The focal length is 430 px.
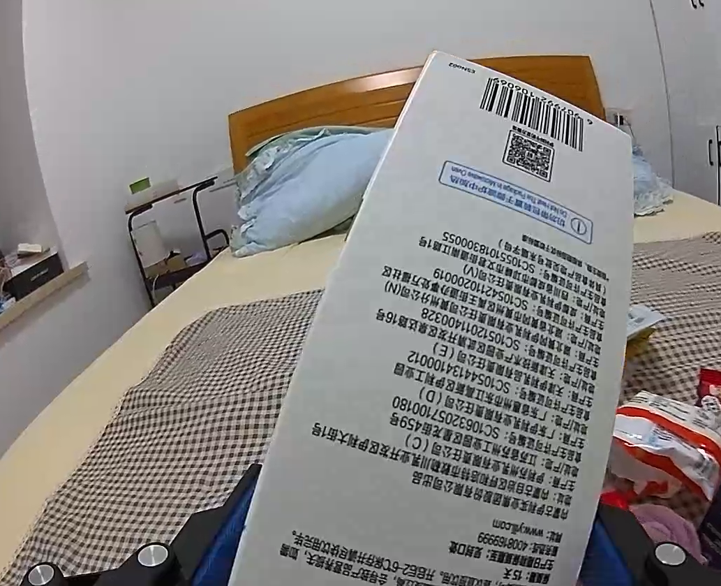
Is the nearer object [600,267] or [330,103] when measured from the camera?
[600,267]

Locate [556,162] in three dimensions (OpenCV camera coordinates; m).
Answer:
(0.056, -0.040, 0.114)

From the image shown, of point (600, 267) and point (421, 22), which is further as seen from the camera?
point (421, 22)

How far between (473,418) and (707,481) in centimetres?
25.3

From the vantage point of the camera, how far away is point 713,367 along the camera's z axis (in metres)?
0.368

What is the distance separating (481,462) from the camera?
8.0cm

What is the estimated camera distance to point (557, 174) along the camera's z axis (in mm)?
112

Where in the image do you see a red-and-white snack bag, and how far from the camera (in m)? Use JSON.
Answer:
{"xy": [673, 446], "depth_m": 0.220}

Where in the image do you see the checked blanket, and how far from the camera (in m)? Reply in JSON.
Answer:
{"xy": [136, 446], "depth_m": 0.497}

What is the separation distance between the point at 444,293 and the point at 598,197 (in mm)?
61

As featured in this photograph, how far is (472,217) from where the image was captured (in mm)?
103

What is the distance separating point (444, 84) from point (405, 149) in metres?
0.033

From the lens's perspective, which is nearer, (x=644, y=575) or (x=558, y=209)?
(x=644, y=575)

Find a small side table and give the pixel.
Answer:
(168, 198)

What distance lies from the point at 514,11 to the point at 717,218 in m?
1.406

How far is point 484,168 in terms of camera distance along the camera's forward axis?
0.361 ft

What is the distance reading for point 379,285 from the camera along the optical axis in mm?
94

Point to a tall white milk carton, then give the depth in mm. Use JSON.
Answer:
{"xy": [457, 376], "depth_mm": 87}

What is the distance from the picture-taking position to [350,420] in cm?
8.2

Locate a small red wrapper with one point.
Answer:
[719,387]

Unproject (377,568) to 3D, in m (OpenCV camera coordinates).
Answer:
(0.002, 0.051, 0.069)

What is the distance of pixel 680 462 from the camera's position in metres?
0.212
